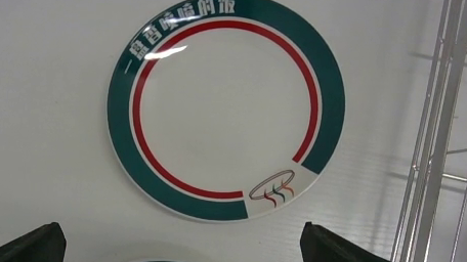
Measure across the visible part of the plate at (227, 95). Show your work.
Physical size ≈ 20.2 cm
Edges: (108, 106), (343, 106)
Size in the image = 343 - 108 = 235 px
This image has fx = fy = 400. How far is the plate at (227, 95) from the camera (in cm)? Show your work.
Depth = focal length · physical size / size in the image = 400 · 20.2 / 235 = 34.4 cm
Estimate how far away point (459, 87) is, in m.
0.334
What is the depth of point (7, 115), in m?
0.374
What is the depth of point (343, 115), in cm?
33.2
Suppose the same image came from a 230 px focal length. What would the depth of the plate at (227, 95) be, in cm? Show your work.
Depth = focal length · physical size / size in the image = 230 · 20.2 / 235 = 19.8 cm
